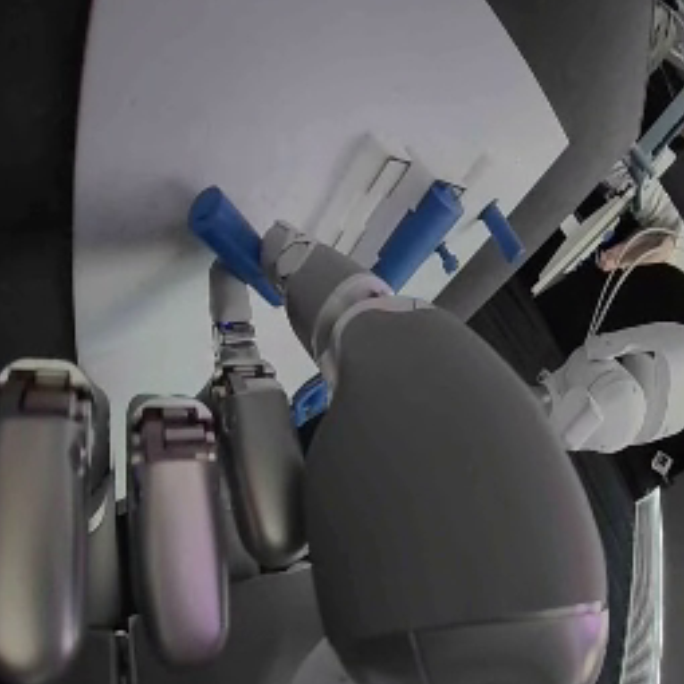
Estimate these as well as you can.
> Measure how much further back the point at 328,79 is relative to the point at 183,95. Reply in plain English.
2.7 cm behind.
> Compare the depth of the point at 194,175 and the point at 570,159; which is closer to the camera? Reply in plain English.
The closer one is the point at 194,175.
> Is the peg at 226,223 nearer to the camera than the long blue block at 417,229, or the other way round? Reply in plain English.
Looks like the peg.
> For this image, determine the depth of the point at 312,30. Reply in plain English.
9.4 cm.
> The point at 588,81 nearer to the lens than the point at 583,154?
yes
